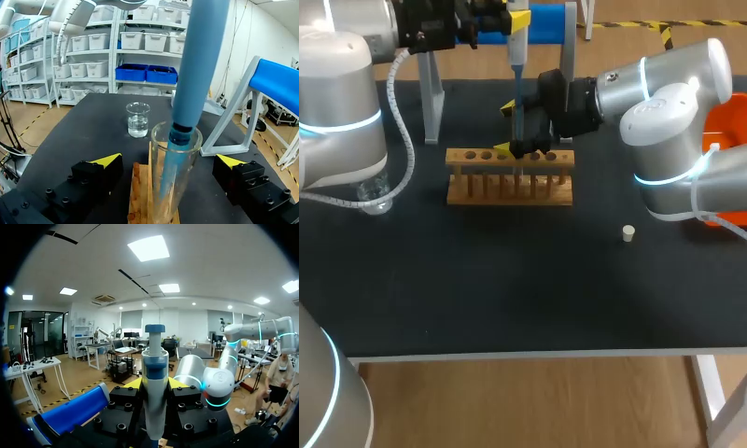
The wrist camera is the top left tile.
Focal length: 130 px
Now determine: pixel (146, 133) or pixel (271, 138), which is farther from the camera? pixel (271, 138)
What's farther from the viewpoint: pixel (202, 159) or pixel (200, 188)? pixel (202, 159)
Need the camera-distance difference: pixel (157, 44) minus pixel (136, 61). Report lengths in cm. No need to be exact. -70
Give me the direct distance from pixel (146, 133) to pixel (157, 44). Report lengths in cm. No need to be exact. 140
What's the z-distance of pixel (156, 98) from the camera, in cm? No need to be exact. 62
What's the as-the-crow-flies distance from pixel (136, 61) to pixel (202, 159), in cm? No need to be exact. 215
